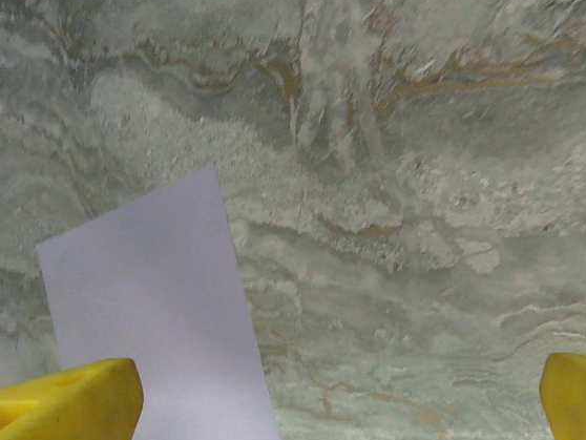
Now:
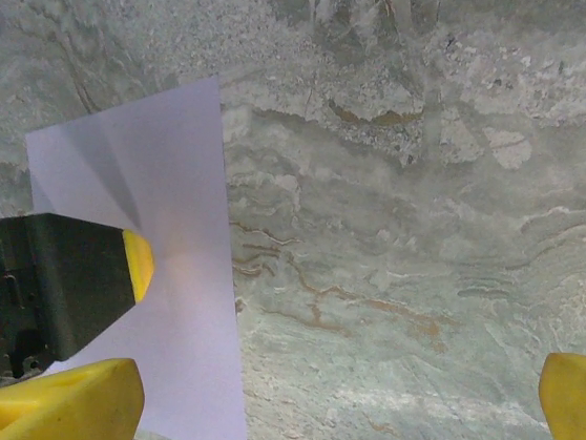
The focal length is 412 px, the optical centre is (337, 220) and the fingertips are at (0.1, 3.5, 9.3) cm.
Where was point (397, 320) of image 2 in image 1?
[402, 410]
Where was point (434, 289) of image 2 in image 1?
[431, 381]
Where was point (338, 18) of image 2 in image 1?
[318, 143]
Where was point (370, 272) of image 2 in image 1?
[372, 367]
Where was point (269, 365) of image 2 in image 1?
out of view
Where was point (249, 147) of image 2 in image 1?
[249, 256]
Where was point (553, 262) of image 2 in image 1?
[532, 353]
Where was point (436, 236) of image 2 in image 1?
[427, 334]
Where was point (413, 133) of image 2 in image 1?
[395, 244]
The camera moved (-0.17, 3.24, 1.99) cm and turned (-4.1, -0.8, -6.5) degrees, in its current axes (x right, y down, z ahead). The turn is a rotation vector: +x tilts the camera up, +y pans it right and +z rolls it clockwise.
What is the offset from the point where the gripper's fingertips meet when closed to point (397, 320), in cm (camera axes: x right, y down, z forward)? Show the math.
Same point in image 1: (402, 410)
Lens distortion: small
Corrected for the turn = (402, 410) rotated by (4.1, 0.8, 6.5) degrees = (386, 382)
Shift in y = 382 - 320 = 62 px
Pixels from centre = 382 - 220 = 162 px
Depth = (focal length * move down - pixels from centre * move ahead) / shift = (412 * 3.24 - 162 * 1.99) / 62 = (1334.88 - 322.38) / 62 = 1012.5 / 62 = 16.3 cm
Right of the camera = (x - centre x) * depth / focal length = (397 - 337) * 16.3 / 412 = 2.4 cm
Down from the camera = (y - centre y) * depth / focal length = (320 - 220) * 16.3 / 412 = 4.0 cm
Offset = (right, down, depth) - fingertips = (2.4, 4.0, 16.3) - (0.1, 3.5, 9.3) = (2.3, 0.5, 7.0) cm
Is that point where the fingertips would close? no
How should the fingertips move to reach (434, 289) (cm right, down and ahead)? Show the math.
Same point in image 1: (431, 381)
Lens distortion: small
Corrected for the turn = (431, 381) rotated by (4.1, 0.8, 6.5) degrees = (418, 358)
Shift in y = 358 - 289 = 69 px
Pixels from centre = 358 - 220 = 138 px
Depth = (focal length * move down - pixels from centre * move ahead) / shift = (412 * 3.24 - 138 * 1.99) / 69 = (1334.88 - 274.62) / 69 = 1060.26 / 69 = 15.4 cm
Right of the camera = (x - centre x) * depth / focal length = (434 - 337) * 15.4 / 412 = 3.6 cm
Down from the camera = (y - centre y) * depth / focal length = (289 - 220) * 15.4 / 412 = 2.6 cm
Offset = (right, down, depth) - fingertips = (3.6, 2.6, 15.4) - (0.1, 3.5, 9.3) = (3.5, -0.9, 6.1) cm
Is that point where the fingertips would close? no
